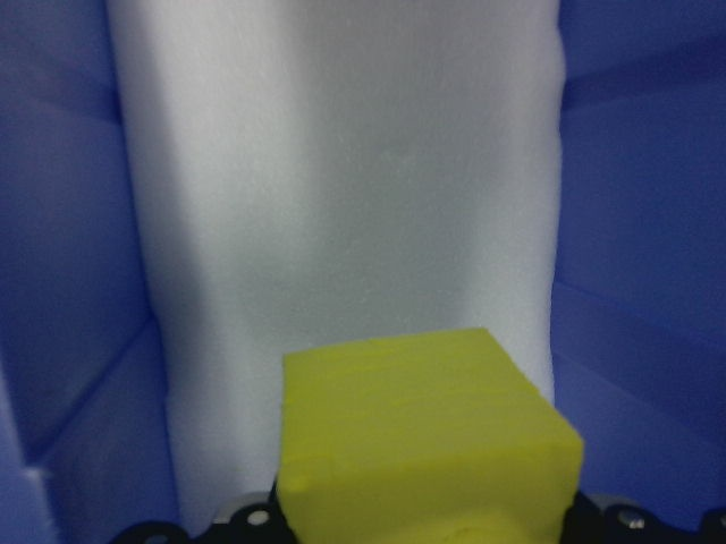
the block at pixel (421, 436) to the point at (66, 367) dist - 9 cm
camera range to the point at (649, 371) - 18 cm
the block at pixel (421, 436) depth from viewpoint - 11 cm
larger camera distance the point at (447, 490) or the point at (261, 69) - The point at (261, 69)
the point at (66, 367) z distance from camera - 13 cm
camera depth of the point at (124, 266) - 19 cm
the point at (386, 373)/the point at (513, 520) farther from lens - The point at (386, 373)
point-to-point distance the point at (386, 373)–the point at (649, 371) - 10 cm
